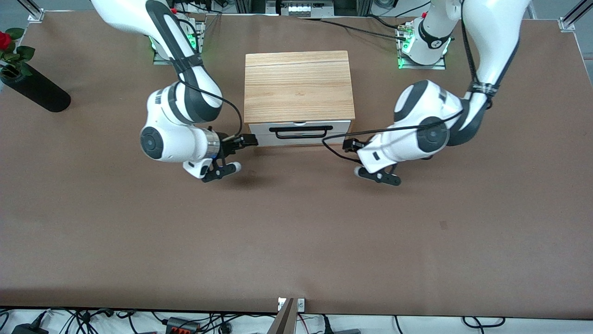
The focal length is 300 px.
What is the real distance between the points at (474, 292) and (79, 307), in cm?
127.1
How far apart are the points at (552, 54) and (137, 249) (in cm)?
181.0
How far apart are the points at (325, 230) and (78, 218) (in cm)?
86.5
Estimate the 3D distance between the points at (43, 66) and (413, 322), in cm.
172.2
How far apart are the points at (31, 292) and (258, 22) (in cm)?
129.3
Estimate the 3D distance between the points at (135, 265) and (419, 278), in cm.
94.1
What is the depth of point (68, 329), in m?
0.948
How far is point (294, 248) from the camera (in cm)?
102.5
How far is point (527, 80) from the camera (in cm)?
123.4
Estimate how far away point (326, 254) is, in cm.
102.0
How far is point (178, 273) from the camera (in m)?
0.998
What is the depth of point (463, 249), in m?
1.021
